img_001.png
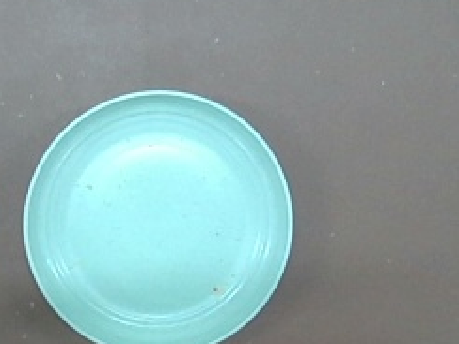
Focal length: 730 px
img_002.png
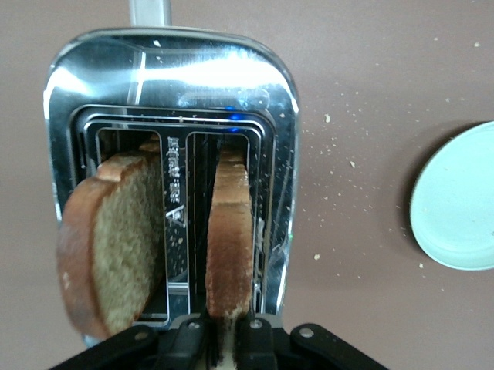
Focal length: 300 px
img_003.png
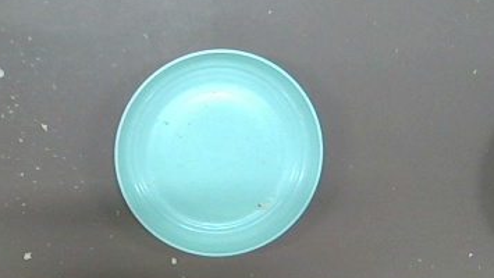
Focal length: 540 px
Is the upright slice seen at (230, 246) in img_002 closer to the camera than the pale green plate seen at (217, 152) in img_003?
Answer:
Yes
